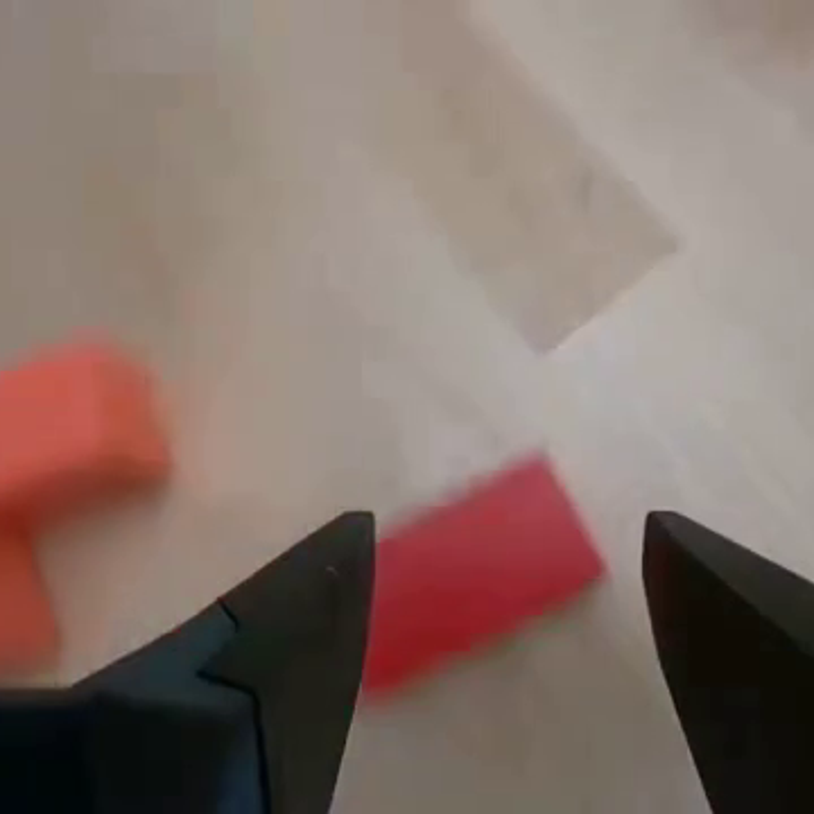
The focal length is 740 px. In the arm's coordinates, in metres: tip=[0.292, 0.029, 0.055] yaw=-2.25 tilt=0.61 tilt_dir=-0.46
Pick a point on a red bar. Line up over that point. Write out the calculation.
Red bar: at (480, 573)
Where the gripper would land: (523, 552)
Offset right in the picture: about -0.009 m
Offset up in the picture: about -0.005 m
Picture right, in the arm's axes = (cos(yaw), sin(yaw)) = (cos(-2.25), sin(-2.25)) = (-0.628, -0.778)
Picture up, in the arm's axes = (-sin(yaw), cos(yaw)) = (0.778, -0.628)
Move = offset right * picture right + offset up * picture up = -0.009 * (-0.628, -0.778) + (-0.005) * (0.778, -0.628) = (0.002, 0.010) m
New position = tip + move = (0.292, 0.029) + (0.002, 0.010) = (0.294, 0.039) m
Distance to move = sqrt(0.002^2 + 0.010^2) = 0.010 m
Lined up before the move (within 0.02 m)? 0.010 < 0.02, so yes
